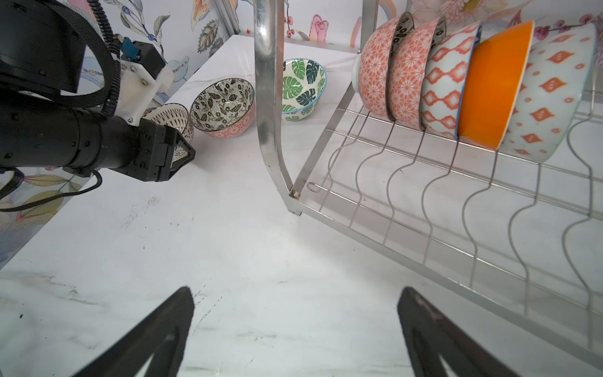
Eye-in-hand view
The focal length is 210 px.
Quick one: gripper-relative move to the dish rack at (266, 98), all three components? Answer in a sentence.
Answer: Getting the fingertips onto the dish rack at (266, 98) requires moving 2.4 cm left, 6.8 cm up and 11.2 cm forward.
